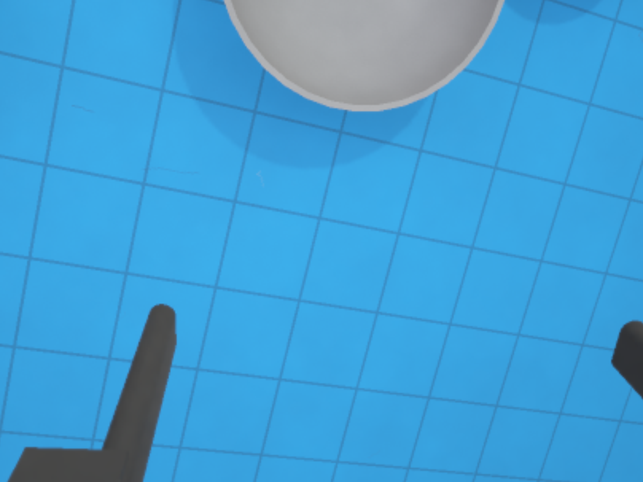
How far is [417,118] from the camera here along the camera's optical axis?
337 mm

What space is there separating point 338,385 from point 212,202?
0.447 ft

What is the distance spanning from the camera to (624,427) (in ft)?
1.432

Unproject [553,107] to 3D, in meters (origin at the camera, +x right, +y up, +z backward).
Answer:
(0.135, 0.079, -0.360)

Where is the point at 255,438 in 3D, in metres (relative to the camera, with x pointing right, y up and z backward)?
(-0.040, -0.117, -0.356)

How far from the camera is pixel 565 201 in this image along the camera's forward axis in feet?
1.241

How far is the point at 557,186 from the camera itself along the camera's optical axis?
1.227 ft

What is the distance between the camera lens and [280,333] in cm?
34.4

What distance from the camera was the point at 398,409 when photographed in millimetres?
380

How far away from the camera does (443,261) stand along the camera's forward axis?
14.32 inches

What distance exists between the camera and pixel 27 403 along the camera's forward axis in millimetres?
311

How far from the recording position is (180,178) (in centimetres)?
30.6

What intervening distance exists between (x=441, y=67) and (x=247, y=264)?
0.476 feet

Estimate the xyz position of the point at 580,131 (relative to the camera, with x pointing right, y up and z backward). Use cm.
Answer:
(15.4, 6.6, -36.9)
